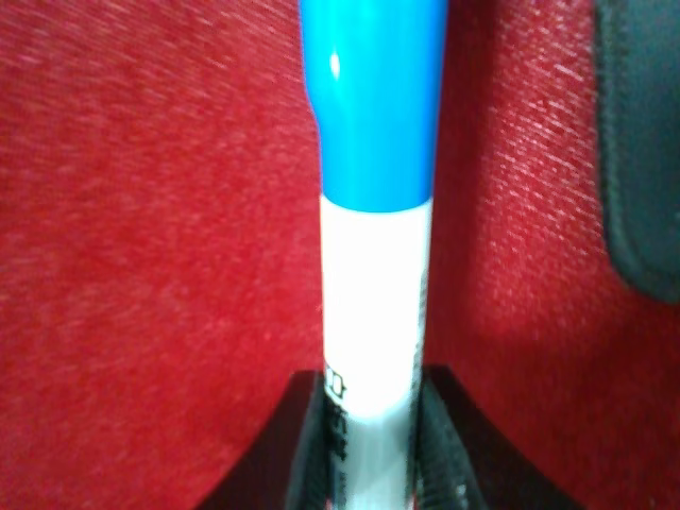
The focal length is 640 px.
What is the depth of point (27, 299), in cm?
14.1
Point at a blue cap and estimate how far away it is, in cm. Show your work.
Pixel: (374, 52)
Endpoints: (312, 106), (438, 106)
Span in the image = 438 − 312 = 126 px
Real span ≈ 1.6 cm
Distance = focal length × real span / span in the image = 640 × 1.6 / 126 = 8.1 cm
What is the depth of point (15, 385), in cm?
15.4
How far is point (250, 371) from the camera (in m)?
0.15
